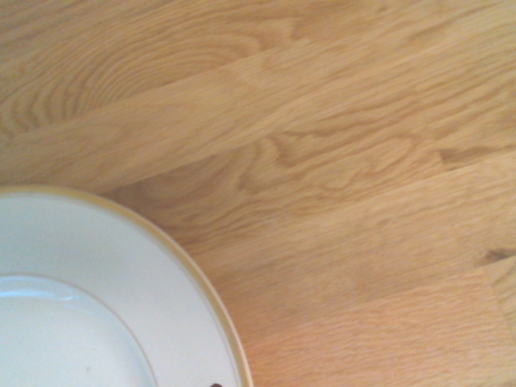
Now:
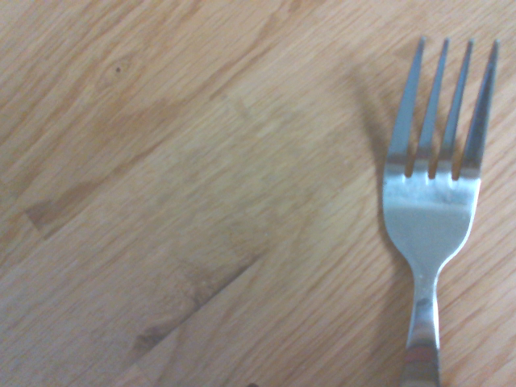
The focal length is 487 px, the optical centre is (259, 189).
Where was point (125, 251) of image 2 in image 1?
[498, 197]
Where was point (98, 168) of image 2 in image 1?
[496, 141]
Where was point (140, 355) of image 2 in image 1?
[488, 263]
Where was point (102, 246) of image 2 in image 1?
[483, 189]
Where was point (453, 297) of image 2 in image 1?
out of view
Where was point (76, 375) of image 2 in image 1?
[440, 258]
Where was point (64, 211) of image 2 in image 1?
[464, 159]
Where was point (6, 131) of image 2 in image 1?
[440, 98]
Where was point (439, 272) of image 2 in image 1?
out of view
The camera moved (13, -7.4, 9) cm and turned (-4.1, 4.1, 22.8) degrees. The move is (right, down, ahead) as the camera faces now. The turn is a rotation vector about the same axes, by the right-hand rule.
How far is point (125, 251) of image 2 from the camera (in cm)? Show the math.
Match in image 1: (498, 197)
Lens distortion: small
Without the rotation = (498, 197) rotated by (4.1, -4.1, -22.8) degrees = (437, 79)
Shift in x = 437 − 125 = 312 px
Pixels from centre = 437 − 259 = 178 px
Depth = (focal length × move right − pixels from centre × move ahead) / shift = (487 × 13 − 178 × 9) / 312 = (6331 − 1602) / 312 = 4729 / 312 = 15.2 cm
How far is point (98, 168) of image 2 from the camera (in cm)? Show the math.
Match in image 1: (496, 141)
Lens distortion: small
Without the rotation = (496, 141) rotated by (4.1, -4.1, -22.8) degrees = (416, 28)
Shift in x = 416 − 98 = 318 px
Pixels from centre = 416 − 259 = 157 px
Depth = (focal length × move right − pixels from centre × move ahead) / shift = (487 × 13 − 157 × 9) / 318 = (6331 − 1413) / 318 = 4918 / 318 = 15.5 cm
